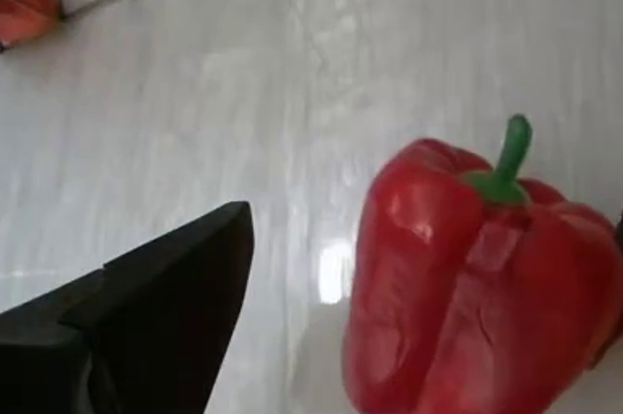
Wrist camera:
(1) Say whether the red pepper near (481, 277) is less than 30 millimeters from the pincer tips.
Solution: yes
